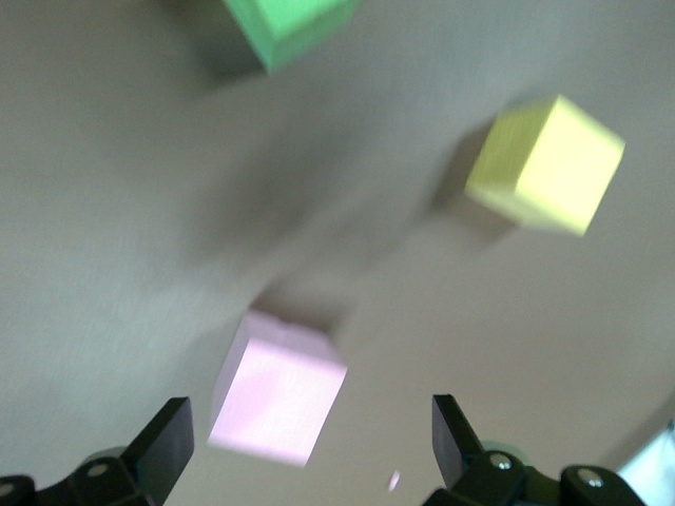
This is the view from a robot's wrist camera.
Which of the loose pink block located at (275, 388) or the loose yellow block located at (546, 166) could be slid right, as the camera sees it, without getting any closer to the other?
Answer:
the loose yellow block
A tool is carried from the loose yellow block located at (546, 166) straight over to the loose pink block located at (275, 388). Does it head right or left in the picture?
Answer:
left
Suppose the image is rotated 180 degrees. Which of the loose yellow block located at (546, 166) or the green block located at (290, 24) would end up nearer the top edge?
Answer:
the loose yellow block
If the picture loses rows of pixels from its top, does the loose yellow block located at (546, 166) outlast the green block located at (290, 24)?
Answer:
yes
